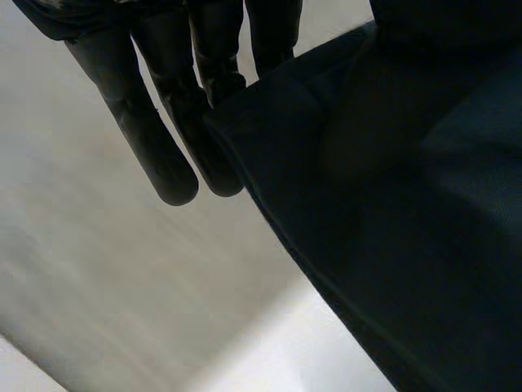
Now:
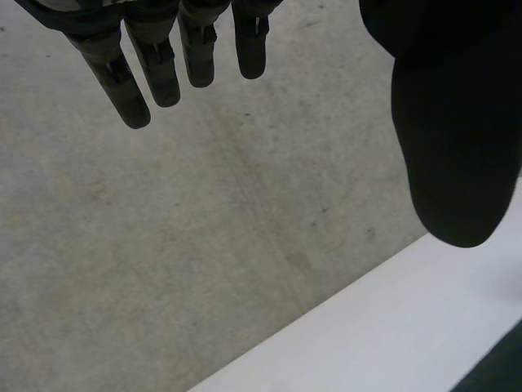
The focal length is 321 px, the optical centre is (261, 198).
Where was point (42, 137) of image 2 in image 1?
[4, 86]
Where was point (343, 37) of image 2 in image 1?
out of view
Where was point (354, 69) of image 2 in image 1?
out of view
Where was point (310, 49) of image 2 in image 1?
out of view
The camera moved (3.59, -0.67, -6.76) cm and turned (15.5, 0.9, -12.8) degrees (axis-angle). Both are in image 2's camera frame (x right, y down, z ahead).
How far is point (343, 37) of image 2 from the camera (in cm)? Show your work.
Same point in image 1: out of view, so can't triangulate
Depth ≈ 76.3 cm
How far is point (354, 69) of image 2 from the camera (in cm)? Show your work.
Same point in image 1: out of view, so can't triangulate
Depth ≈ 76.0 cm
